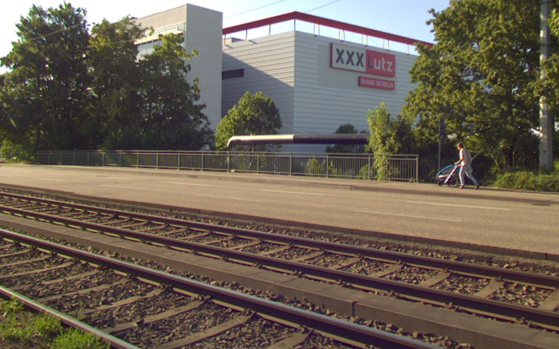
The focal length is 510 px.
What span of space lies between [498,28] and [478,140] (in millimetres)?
6242

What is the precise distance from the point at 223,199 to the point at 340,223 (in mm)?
7185

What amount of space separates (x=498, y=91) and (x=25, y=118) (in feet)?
134

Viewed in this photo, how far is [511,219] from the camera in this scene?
12635mm

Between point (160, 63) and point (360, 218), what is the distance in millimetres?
36735

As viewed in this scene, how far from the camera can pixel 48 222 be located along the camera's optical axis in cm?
1115

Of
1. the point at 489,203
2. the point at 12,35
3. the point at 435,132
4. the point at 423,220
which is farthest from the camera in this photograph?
the point at 12,35

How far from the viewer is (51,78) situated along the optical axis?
48637 mm

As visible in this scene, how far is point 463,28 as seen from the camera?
24.1 m

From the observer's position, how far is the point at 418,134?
23.5 meters

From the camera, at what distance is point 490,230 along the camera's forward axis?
10809 millimetres

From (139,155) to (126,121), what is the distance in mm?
7836

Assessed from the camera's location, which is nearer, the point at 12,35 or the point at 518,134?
the point at 518,134

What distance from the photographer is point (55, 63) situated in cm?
4863

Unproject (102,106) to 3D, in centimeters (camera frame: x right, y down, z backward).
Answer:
(-1571, -588, -4478)

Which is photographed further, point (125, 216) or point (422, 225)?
point (125, 216)

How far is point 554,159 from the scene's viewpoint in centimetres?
2056

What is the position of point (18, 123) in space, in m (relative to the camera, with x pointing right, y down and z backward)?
(-24.25, -4.60, -46.93)

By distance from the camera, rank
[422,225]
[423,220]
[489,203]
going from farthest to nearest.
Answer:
1. [489,203]
2. [423,220]
3. [422,225]

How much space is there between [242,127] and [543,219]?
152 feet

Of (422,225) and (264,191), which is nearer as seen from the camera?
(422,225)

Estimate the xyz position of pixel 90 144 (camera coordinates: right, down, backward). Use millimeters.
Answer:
(-18942, -2986, -50891)

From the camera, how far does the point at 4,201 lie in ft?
53.3
